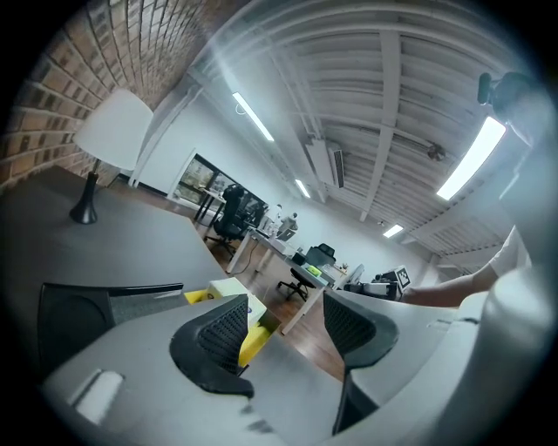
the surface at (238, 281) further than 0.74 m from cam
Write 1 for yes and 0 for no.
=> 0
Give the 3D distance separating the surface at (282, 147) and the surface at (188, 193).
=> 2.84 m
From this vantage point, how far off is the surface at (282, 147)?
=> 3.28 m
Does the gap between the lens and the surface at (332, 319) exceed 0.22 m? Write 1 for yes and 0 for no.
=> 0
Looking at this photo, what's the depth of the surface at (277, 276)?
=> 2.63 m
Kindly provide the distance between the surface at (332, 319) and the surface at (277, 276).
=> 2.75 m
